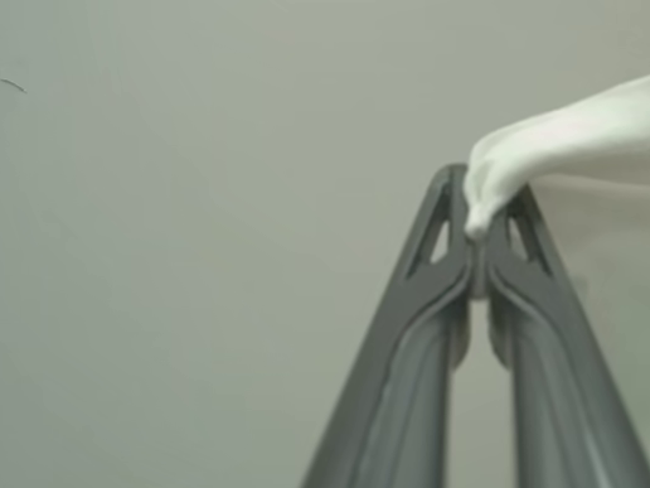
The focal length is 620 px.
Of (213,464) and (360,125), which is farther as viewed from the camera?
(213,464)

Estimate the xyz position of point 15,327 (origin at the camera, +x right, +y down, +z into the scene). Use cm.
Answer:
(-23.8, 6.1, 55.1)

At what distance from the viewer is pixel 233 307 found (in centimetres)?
51.6

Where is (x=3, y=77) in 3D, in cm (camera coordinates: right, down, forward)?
(-24.4, -13.0, 50.9)

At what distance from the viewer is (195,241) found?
503mm

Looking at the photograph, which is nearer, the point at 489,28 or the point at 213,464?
the point at 489,28

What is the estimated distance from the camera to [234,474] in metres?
0.562

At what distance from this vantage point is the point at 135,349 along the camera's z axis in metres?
0.533

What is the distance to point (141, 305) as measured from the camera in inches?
20.54

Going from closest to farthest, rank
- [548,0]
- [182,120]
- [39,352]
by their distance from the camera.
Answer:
[548,0] → [182,120] → [39,352]

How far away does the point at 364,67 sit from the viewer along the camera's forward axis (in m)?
0.459

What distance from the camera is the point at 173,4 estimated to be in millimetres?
474

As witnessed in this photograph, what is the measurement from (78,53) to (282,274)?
0.229m

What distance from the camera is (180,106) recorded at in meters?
0.484

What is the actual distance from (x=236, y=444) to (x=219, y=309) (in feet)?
0.385

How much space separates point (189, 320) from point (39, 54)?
0.234 m

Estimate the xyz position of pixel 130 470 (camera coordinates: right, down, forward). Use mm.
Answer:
(-151, 178, 565)

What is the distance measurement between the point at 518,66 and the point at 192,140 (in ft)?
0.838

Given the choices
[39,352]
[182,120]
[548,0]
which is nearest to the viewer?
[548,0]

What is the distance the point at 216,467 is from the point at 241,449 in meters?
0.025

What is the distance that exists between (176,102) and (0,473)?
345 mm

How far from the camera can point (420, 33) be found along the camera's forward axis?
1.472 ft

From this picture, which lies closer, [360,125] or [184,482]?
[360,125]
